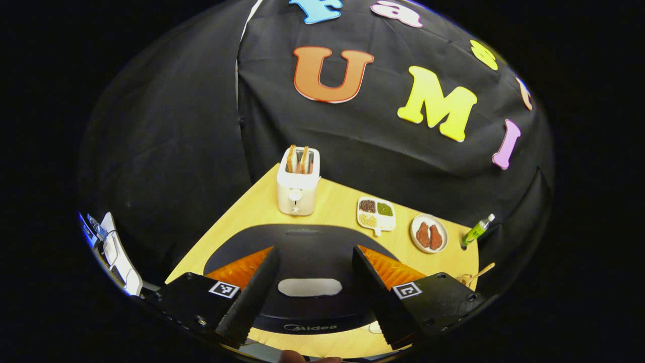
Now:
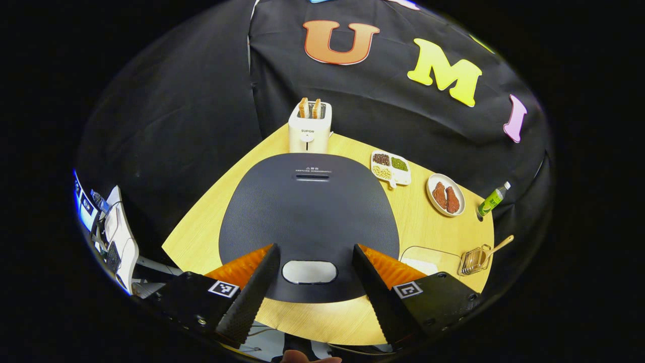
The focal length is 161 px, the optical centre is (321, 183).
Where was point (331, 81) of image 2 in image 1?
[320, 121]
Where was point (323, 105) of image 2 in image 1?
[311, 153]
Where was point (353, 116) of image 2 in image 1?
[341, 160]
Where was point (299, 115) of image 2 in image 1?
[287, 169]
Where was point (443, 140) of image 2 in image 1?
[429, 178]
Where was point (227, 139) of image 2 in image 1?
[215, 176]
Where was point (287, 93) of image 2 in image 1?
[276, 132]
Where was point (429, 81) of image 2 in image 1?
[419, 118]
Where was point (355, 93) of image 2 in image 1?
[343, 134]
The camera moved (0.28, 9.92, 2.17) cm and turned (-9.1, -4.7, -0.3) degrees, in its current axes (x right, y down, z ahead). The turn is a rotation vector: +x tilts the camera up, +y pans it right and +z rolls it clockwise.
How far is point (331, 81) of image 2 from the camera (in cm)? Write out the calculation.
Same point in image 1: (320, 121)
Lens distortion: too large to triangulate
Estimated depth ≈ 54.0 cm
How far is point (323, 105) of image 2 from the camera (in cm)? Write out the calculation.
Same point in image 1: (311, 153)
Lens distortion: too large to triangulate
Estimated depth ≈ 47.4 cm
